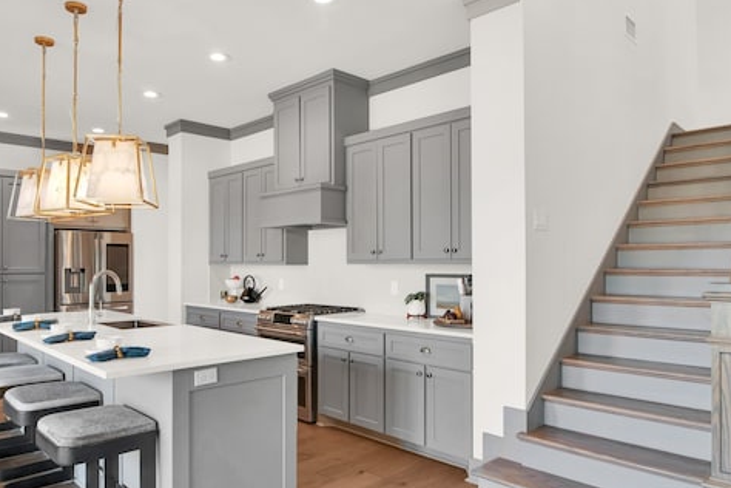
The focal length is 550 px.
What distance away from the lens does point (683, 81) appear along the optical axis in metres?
5.62

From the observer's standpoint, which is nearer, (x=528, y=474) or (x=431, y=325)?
(x=528, y=474)

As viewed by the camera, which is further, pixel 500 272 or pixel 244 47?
pixel 244 47

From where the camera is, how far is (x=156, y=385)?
242 cm

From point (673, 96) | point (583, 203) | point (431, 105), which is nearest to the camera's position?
point (583, 203)

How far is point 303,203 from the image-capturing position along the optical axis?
4.79m

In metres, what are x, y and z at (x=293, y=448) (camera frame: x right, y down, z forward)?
(-0.37, 1.05, 2.77)

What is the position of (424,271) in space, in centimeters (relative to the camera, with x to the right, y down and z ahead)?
(47, 22, 444)

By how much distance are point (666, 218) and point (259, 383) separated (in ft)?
11.1

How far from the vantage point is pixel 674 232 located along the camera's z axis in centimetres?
408

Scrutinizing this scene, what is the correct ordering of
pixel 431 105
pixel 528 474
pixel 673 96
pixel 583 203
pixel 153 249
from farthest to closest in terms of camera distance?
1. pixel 153 249
2. pixel 673 96
3. pixel 431 105
4. pixel 583 203
5. pixel 528 474

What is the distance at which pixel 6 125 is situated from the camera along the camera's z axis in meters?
6.11

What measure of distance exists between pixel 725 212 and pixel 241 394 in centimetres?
362

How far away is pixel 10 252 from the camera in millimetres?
6077

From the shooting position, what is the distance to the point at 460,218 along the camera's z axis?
3855mm

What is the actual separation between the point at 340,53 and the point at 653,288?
2803mm

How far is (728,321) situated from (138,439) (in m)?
2.44

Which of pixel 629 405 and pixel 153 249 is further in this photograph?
pixel 153 249

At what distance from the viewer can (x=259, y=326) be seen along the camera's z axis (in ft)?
16.1

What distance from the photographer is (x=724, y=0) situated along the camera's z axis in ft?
19.3

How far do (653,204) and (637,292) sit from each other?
938 mm

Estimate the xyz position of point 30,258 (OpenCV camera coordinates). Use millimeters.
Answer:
(-3905, 171, 6207)

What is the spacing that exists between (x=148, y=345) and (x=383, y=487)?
63.4 inches
